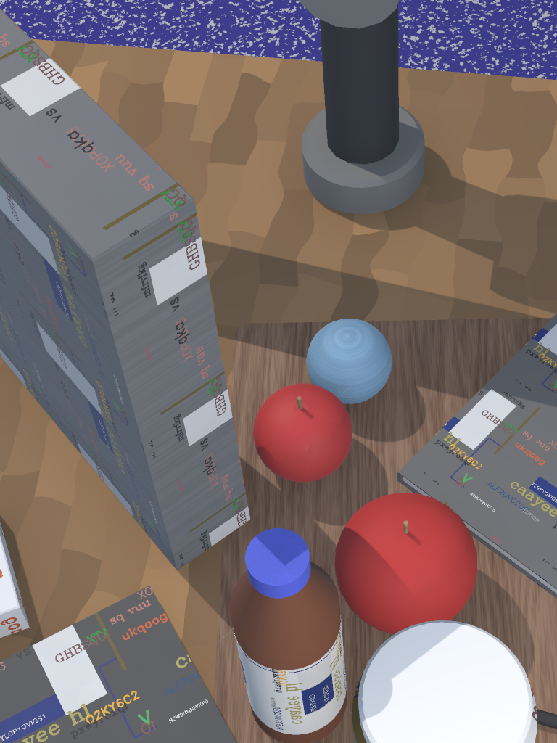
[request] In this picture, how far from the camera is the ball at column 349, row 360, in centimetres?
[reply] 88.9 centimeters
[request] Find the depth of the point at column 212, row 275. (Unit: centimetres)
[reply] 99.8 centimeters
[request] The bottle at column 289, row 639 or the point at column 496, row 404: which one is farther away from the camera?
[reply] the point at column 496, row 404
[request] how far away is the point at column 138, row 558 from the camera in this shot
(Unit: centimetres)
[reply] 87.7 centimeters
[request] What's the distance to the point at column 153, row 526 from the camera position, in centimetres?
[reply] 85.5 centimeters
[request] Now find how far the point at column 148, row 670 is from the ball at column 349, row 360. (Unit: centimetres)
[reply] 22.0 centimeters
